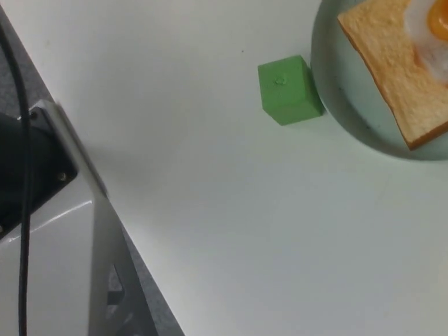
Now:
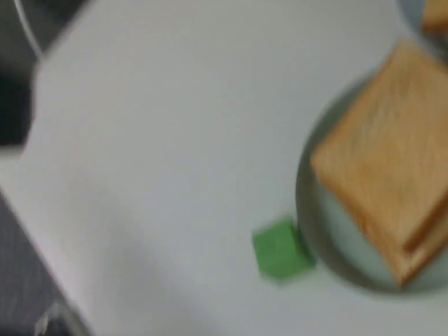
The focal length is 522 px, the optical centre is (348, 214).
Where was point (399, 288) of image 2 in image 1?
[408, 149]
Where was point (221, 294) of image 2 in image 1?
[215, 123]
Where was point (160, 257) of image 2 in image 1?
[154, 71]
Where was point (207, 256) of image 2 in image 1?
[206, 81]
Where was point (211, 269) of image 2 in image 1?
[209, 96]
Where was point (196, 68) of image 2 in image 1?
out of view
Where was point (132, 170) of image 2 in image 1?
out of view
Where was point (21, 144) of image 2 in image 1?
out of view
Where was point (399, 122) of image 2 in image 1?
out of view
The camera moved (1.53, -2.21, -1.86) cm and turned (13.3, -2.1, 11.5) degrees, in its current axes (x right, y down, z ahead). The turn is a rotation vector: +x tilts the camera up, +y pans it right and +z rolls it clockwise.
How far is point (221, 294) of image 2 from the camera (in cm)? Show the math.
In image 1: (215, 123)
Lens distortion: small
Corrected for the turn = (215, 123) rotated by (-13.3, 2.1, -11.5) degrees = (233, 271)
Parallax in y = 271 - 294 = -23 px
Pixels from centre = 271 - 214 = 57 px
Depth = (focal length * move down - pixels from centre * move ahead) / parallax = (522 * (-2.21) - 57 * (-1.86)) / (-23) = (-1153.62 - (-106.02)) / (-23) = -1047.6 / (-23) = 45.5 cm
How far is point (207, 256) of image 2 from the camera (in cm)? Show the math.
In image 1: (206, 81)
Lens distortion: small
Corrected for the turn = (206, 81) rotated by (-13.3, 2.1, -11.5) degrees = (219, 233)
Parallax in y = 233 - 256 = -23 px
Pixels from centre = 233 - 214 = 19 px
Depth = (focal length * move down - pixels from centre * move ahead) / parallax = (522 * (-2.21) - 19 * (-1.86)) / (-23) = (-1153.62 - (-35.34)) / (-23) = -1118.28 / (-23) = 48.6 cm
